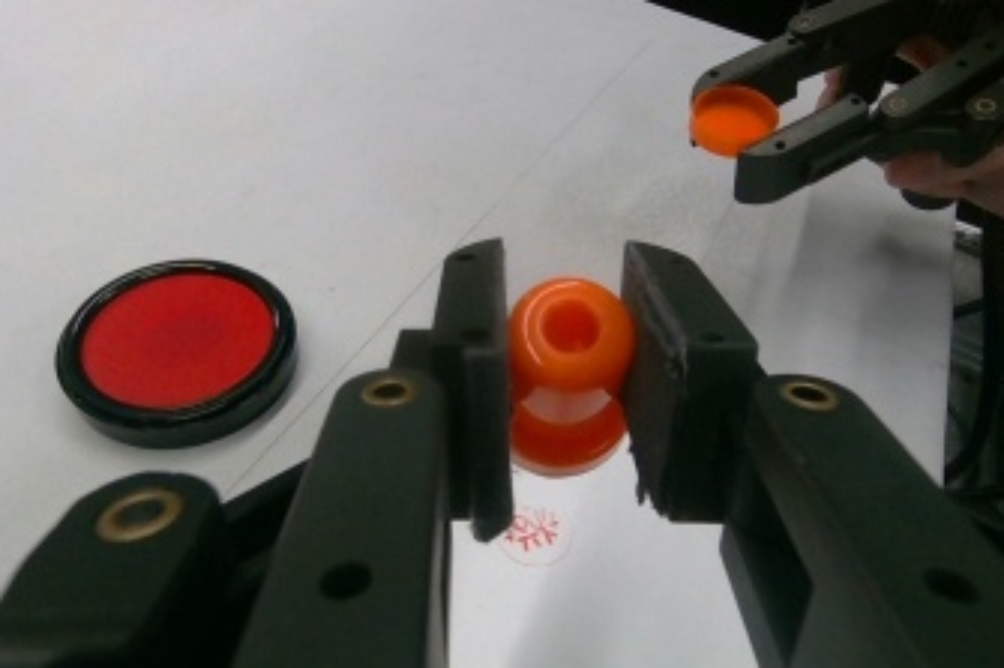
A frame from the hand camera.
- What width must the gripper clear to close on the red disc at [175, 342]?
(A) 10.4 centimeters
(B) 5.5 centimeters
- (B)
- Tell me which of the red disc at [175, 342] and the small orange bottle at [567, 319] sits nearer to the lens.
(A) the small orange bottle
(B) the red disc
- (A)
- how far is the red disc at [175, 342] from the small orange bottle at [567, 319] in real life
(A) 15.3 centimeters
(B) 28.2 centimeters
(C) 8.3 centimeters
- (A)
